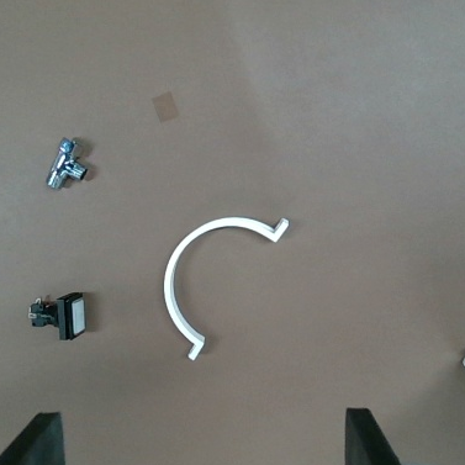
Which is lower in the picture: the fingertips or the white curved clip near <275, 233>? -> The fingertips.
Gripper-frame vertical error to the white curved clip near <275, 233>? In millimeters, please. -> 35 millimeters up.
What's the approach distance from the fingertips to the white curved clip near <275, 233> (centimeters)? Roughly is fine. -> 39 centimeters.
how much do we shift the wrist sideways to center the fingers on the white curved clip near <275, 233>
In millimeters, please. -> 54 millimeters to the right.
